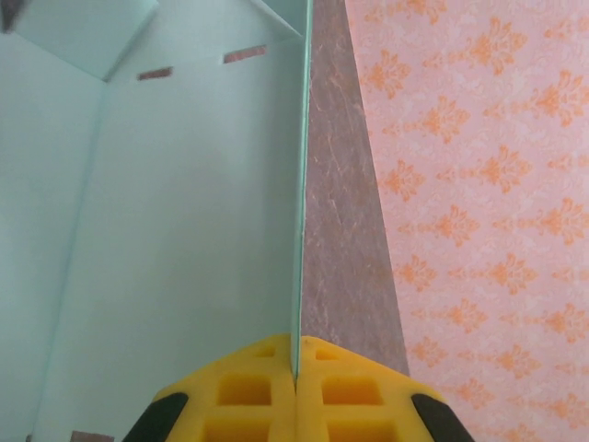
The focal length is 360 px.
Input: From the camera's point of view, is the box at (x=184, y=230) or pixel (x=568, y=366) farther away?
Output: pixel (x=568, y=366)
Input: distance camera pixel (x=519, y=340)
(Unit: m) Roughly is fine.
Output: approx. 0.50 meters
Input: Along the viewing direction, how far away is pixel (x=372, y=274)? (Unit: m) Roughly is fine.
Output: approx. 0.47 meters
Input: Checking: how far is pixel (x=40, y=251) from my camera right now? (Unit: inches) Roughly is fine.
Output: approx. 6 inches
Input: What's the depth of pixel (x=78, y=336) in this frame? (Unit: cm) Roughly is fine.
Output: approx. 16 centimeters
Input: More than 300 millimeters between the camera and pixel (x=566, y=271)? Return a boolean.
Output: true
